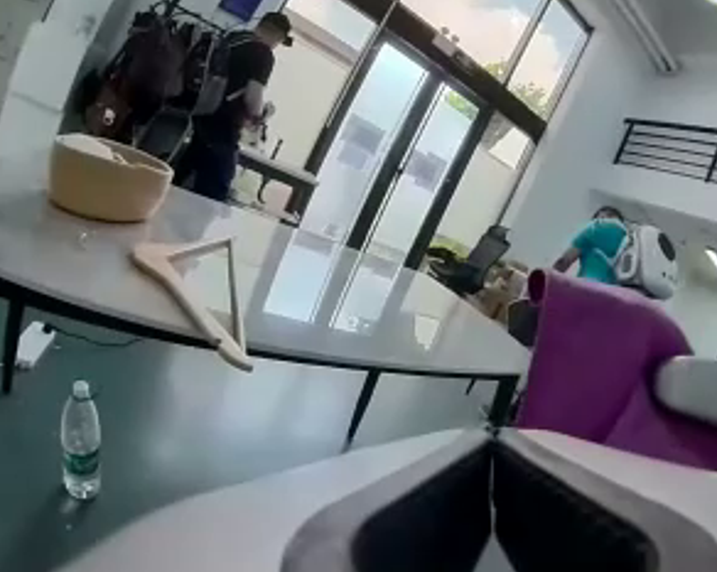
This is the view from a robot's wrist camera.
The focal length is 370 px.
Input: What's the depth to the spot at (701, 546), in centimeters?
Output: 3.9
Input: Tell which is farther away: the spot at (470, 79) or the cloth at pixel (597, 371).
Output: spot at (470, 79)
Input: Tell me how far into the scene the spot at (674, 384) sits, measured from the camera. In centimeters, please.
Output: 11.2
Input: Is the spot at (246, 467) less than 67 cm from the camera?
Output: No.
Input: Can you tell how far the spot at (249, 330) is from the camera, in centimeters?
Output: 47.9
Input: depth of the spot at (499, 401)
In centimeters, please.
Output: 82.6
